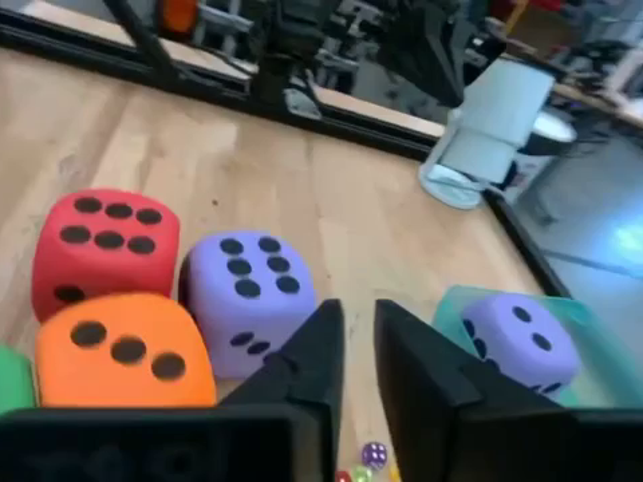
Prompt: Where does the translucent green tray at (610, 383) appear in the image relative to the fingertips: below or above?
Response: below

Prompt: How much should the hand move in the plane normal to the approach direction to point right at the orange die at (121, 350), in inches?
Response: 4.3 inches to the left; 2.8 inches down

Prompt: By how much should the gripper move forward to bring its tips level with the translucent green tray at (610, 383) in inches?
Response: 9.5 inches

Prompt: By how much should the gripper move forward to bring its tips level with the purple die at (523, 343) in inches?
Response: 7.4 inches

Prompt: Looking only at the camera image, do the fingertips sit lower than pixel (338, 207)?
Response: yes

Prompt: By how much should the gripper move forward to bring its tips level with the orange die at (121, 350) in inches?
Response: 3.6 inches

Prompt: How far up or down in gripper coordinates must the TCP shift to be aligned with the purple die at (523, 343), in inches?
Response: 5.2 inches down

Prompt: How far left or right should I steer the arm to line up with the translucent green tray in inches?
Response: 10.5 inches to the right

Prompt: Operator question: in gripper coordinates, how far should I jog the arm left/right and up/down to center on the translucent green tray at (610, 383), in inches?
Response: 10.5 inches to the right; 8.3 inches down

